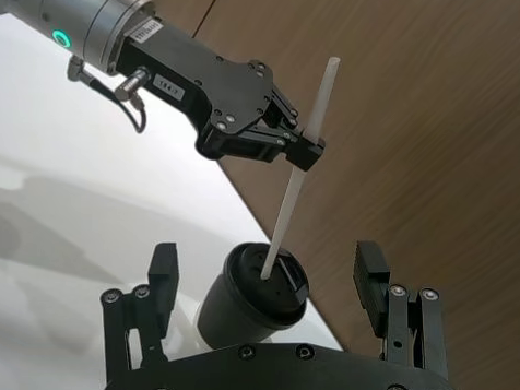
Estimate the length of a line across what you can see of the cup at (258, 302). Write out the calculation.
Real span ≈ 8.7 cm
Endpoints: (212, 285), (301, 318)
Span in the image = √((301 - 212)² + (318 - 285)²) = 95 px
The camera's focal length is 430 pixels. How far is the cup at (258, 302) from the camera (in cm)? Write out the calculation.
Depth = focal length · real span / span in the image = 430 · 8.7 / 95 = 39.4 cm
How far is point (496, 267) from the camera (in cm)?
42.0
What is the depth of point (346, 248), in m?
0.535
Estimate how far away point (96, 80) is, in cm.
32.1
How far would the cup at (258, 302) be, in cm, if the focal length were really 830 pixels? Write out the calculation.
Depth = focal length · real span / span in the image = 830 · 8.7 / 95 = 76.0 cm
